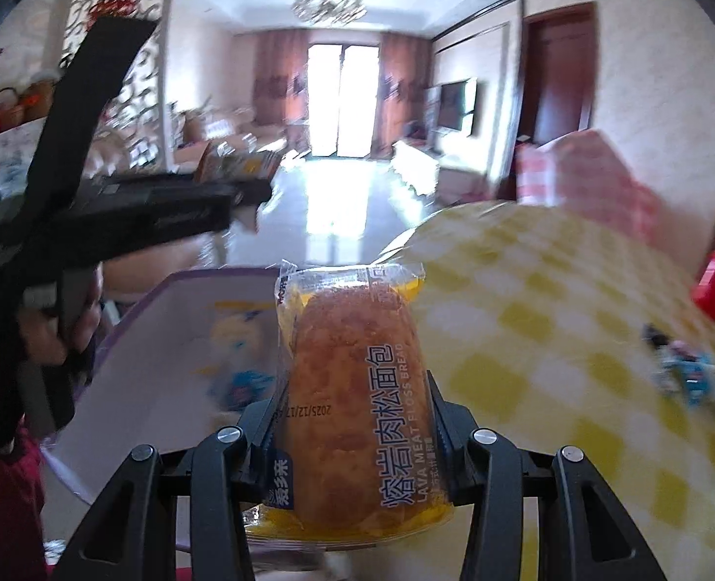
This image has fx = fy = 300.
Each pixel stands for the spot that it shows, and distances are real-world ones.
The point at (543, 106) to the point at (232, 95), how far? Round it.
~447 centimetres.

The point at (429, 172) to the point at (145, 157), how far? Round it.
~277 centimetres.

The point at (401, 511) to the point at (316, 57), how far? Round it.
~566 centimetres.

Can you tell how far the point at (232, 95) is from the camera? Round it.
~391 centimetres.

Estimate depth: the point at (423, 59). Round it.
~399 centimetres.

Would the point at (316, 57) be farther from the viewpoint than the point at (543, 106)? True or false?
True.

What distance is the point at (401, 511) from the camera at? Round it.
~6 centimetres.

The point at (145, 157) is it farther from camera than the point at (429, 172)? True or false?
False.

